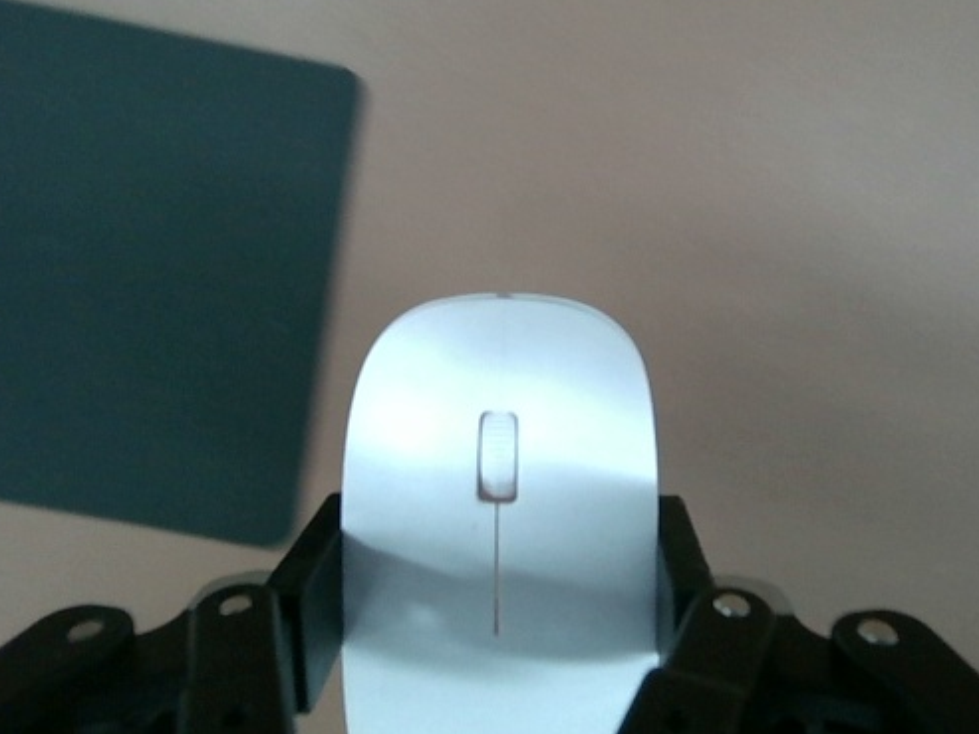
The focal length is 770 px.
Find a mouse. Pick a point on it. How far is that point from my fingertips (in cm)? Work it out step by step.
Where the fingertips would meet: pixel (504, 559), depth ~ 16.4 cm
Mouse: pixel (499, 453), depth ~ 13.4 cm
Forward = object depth - fingertip depth = 13.4 - 16.4 = -3.0 cm
Right of the fingertips ~ 0.1 cm
Down from the fingertips ~ -3.0 cm
Distance = sqrt(forward**2 + right**2 + down**2) = sqrt((-3.0)**2 + 0.1**2 + (-3.0)**2) = 4.2 cm
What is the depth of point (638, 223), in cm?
31.2
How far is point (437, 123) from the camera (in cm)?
30.2
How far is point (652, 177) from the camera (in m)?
0.309
